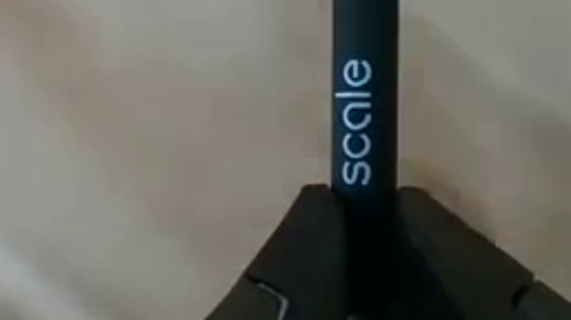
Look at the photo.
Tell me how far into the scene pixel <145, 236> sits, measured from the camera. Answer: 14.1 cm
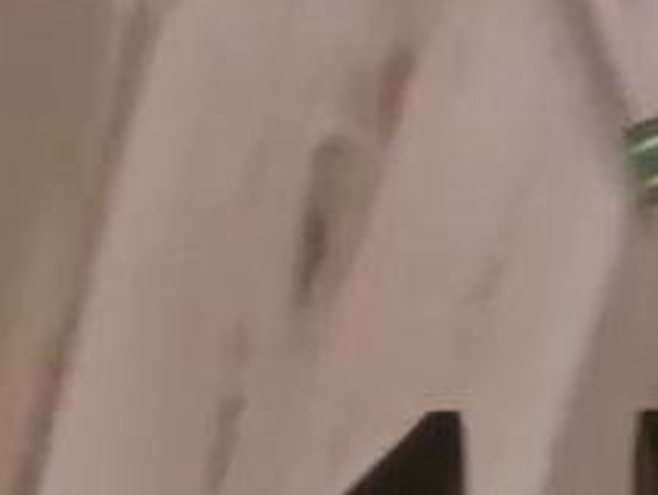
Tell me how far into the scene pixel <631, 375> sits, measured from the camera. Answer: 17.4 cm
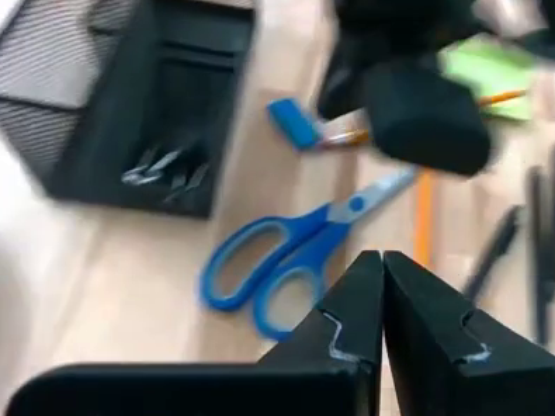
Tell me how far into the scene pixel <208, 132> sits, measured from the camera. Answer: 32.4 cm
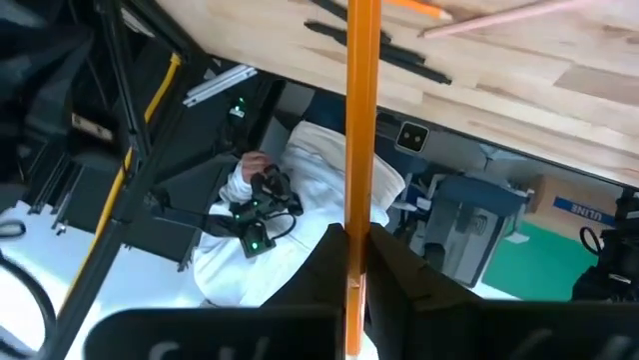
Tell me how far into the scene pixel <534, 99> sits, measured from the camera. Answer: 33.7 cm
